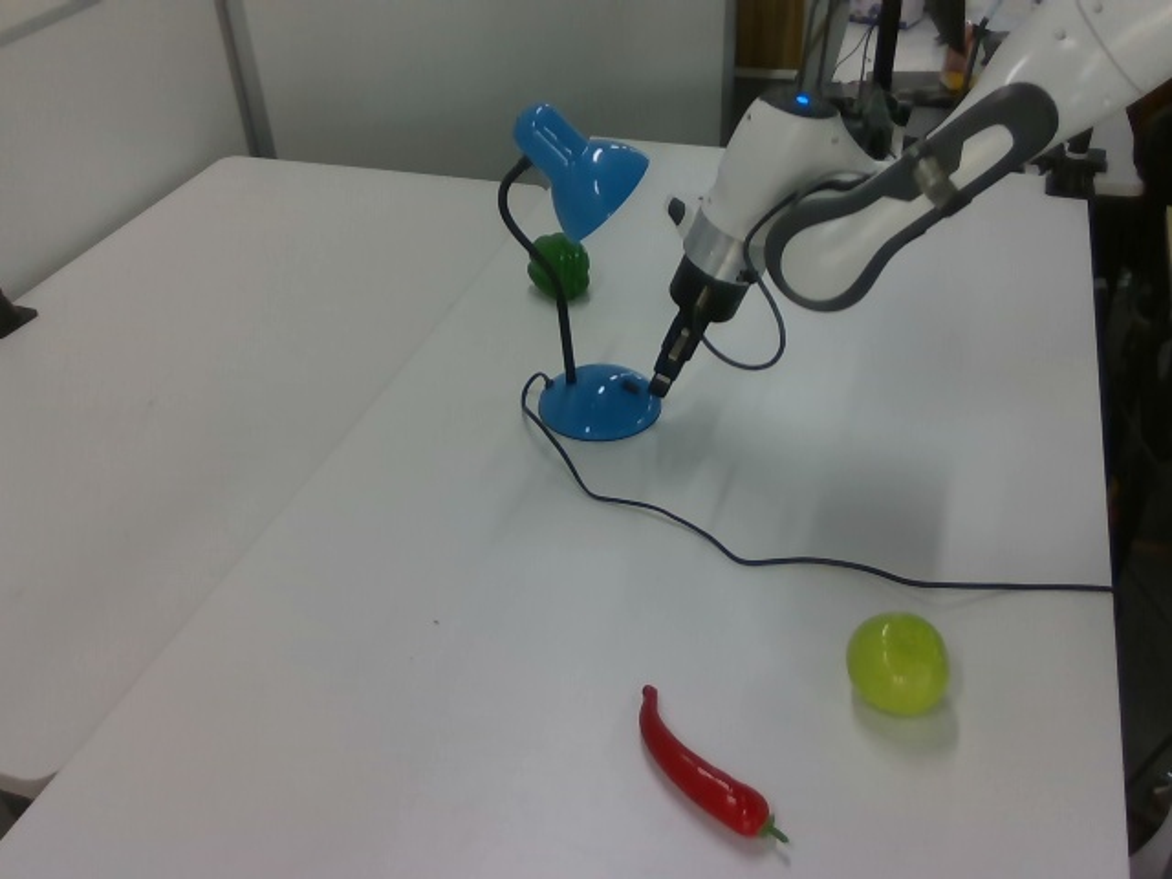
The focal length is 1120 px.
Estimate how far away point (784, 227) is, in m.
0.96
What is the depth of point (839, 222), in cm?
92.7
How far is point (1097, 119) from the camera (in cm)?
88.2
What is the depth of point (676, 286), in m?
1.12
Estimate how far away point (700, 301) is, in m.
1.11
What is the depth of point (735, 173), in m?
1.02
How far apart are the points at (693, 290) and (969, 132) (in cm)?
31.8
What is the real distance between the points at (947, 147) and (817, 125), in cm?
13.9
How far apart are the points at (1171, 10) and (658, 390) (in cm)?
59.2
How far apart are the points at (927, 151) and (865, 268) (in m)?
0.11
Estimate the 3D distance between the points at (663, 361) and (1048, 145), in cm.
41.5
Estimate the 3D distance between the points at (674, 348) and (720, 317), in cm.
5.5
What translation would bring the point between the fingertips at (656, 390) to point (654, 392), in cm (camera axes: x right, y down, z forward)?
-0.3, 0.3, -1.4
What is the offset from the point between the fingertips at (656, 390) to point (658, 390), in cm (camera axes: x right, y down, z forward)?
0.1, 0.1, -1.6
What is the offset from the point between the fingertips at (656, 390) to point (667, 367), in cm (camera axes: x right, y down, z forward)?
0.6, -2.1, -8.1
